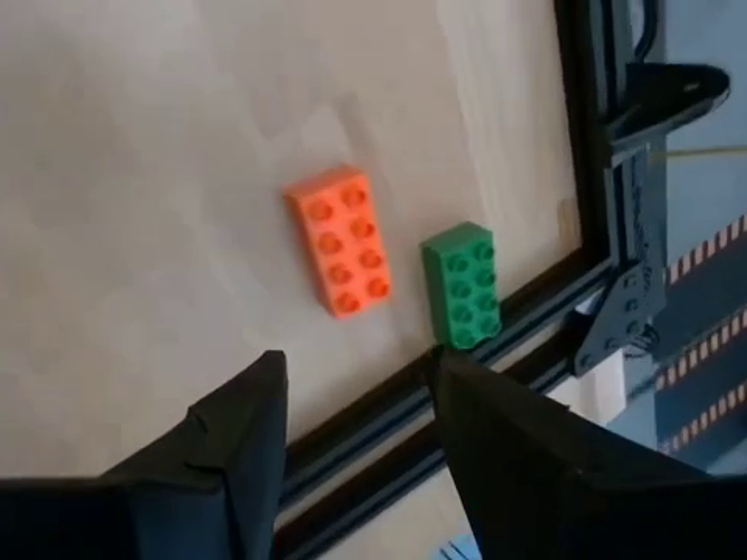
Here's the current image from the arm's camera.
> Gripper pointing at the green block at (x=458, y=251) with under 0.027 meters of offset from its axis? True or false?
false
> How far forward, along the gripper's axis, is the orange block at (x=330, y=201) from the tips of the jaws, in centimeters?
About 11.3 centimeters.
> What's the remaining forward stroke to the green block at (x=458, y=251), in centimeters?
14.4 centimeters forward.
